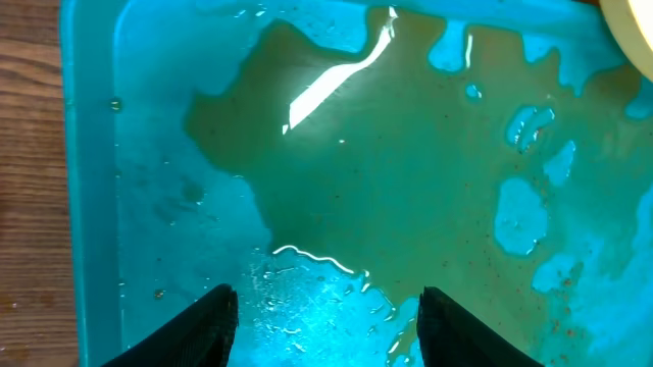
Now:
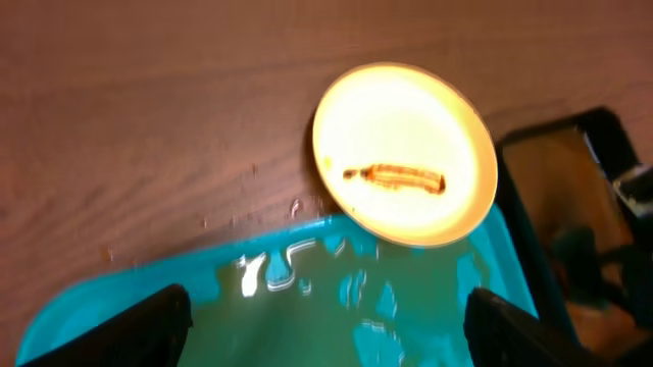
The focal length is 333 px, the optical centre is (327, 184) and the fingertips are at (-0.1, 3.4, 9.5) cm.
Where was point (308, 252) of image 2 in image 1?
[499, 45]
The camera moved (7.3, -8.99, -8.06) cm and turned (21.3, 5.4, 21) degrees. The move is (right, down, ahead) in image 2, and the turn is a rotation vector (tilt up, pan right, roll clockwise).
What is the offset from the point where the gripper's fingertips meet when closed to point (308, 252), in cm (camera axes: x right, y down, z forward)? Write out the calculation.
Match in image 1: (499, 45)
Lens distortion: small
With the camera's turn undone = (499, 45) rotated by (-21.3, -5.4, -21) degrees = (415, 137)
Shift in y = 137 - 252 = -115 px
Pixels from centre = 137 - 184 = -47 px
Depth = (focal length * move down - pixels from centre * move ahead) / shift = (333 * (-8.99) - (-47) * (-8.06)) / (-115) = (-2993.67 - 378.82) / (-115) = -3372.49 / (-115) = 29.3 cm
Right of the camera = (x - centre x) * depth / focal length = (308 - 327) * 29.3 / 333 = -1.7 cm
Down from the camera = (y - centre y) * depth / focal length = (252 - 184) * 29.3 / 333 = 6.0 cm
Offset = (right, down, depth) - fingertips = (-1.7, 6.0, 29.3) - (-0.1, 3.4, 9.5) = (-1.6, 2.6, 19.8) cm
Between the fingers? no
